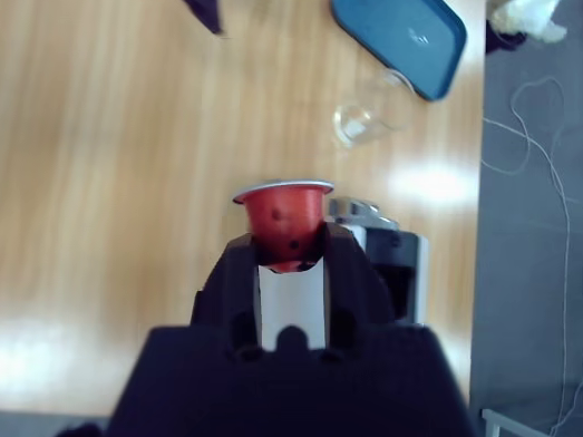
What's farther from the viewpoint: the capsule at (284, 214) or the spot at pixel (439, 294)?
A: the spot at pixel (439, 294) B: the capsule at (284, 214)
A
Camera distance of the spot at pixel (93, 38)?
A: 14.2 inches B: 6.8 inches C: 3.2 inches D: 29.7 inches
A
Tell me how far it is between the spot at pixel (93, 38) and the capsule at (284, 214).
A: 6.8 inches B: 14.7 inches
B
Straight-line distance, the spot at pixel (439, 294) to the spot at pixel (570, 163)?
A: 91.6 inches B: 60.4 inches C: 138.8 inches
A
